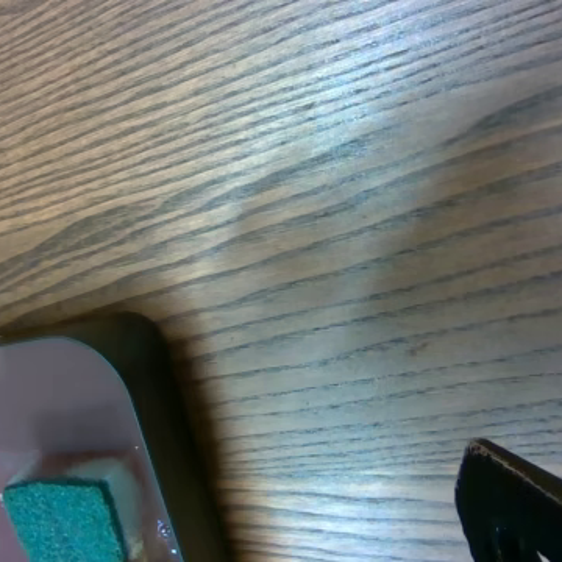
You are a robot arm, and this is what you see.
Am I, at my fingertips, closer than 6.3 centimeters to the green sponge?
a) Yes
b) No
b
